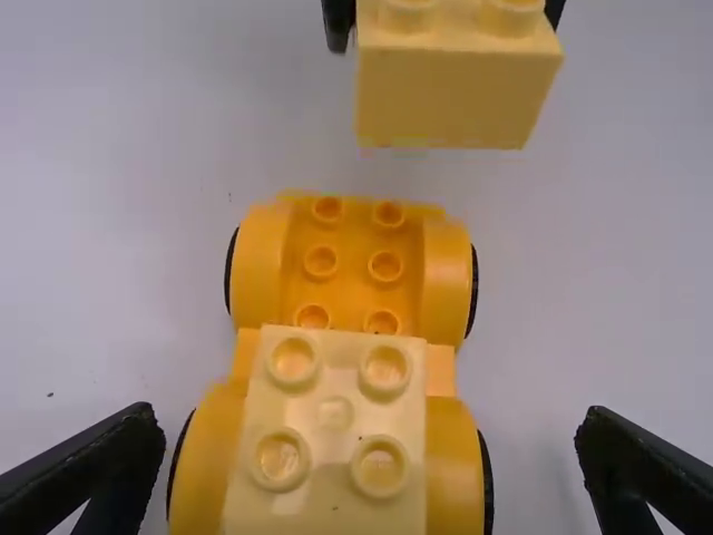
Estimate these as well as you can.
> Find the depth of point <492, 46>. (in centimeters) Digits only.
6.5
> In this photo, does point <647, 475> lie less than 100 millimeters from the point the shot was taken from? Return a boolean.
true
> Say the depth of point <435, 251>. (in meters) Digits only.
0.103
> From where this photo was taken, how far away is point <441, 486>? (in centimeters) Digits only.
7.5
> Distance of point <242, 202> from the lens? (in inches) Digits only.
5.7
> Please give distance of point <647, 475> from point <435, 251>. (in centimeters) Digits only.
5.8
